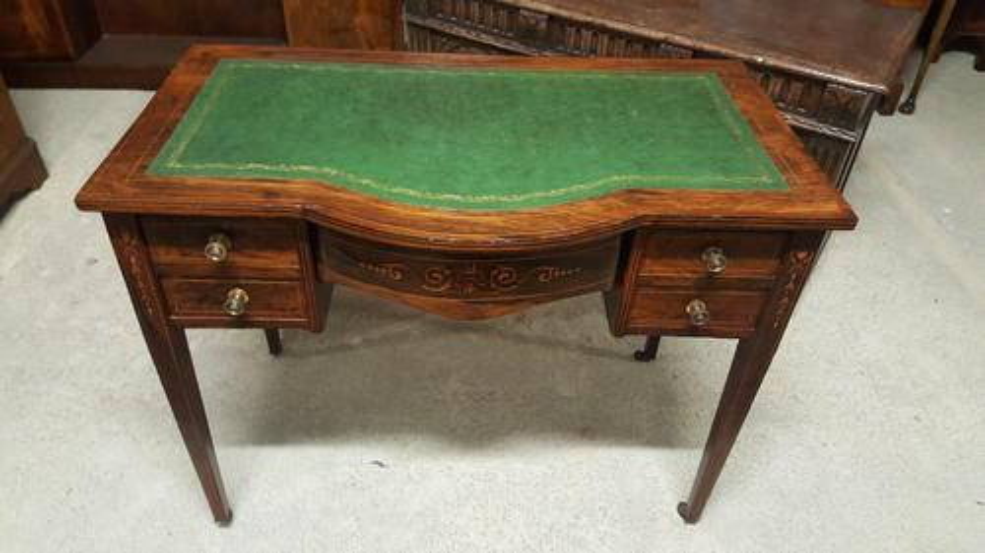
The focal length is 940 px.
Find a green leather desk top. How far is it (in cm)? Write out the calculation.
Position in the image: (467, 130)
Opposite edges: (178, 130), (757, 142)
Size in pixels = √((757 − 178)² + (142 − 130)²) = 579 px
Real size ≈ 84.9 cm
Depth = focal length × real size ÷ size in pixels = 940 × 84.9 ÷ 579 = 137.8 cm
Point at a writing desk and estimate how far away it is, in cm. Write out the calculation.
Position in the image: (461, 205)
Opposite edges: (77, 199), (852, 217)
Size in pixels = √((852 − 77)² + (217 − 199)²) = 775 px
Real size ≈ 108.2 cm
Depth = focal length × real size ÷ size in pixels = 940 × 108.2 ÷ 775 = 131.2 cm
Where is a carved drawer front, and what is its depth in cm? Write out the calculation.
Position in the image: (469, 270)
Opposite edges: (320, 266), (611, 274)
Size in pixels = √((611 − 320)² + (274 − 266)²) = 291 px
Real size ≈ 39.8 cm
Depth = focal length × real size ÷ size in pixels = 940 × 39.8 ÷ 291 = 128.6 cm
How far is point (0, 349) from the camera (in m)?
1.98
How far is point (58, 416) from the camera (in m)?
1.84
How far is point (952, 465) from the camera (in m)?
1.83
